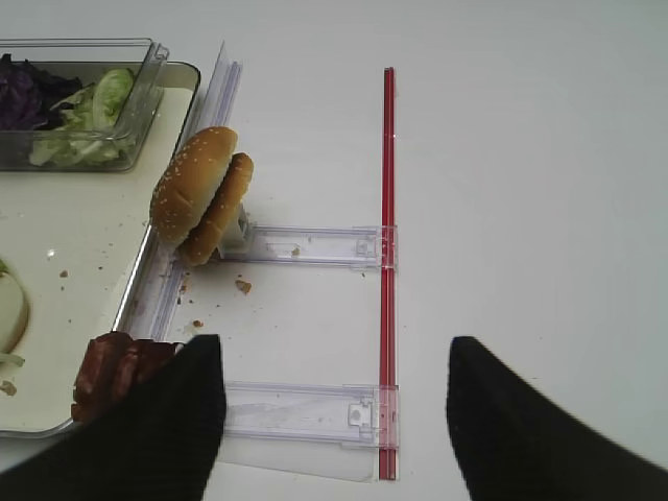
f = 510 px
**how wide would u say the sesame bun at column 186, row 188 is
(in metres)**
I'd put it at 0.037 metres.

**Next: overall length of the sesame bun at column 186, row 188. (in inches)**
It's about 3.4 inches long.

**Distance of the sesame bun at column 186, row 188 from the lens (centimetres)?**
Depth: 32.0 centimetres.

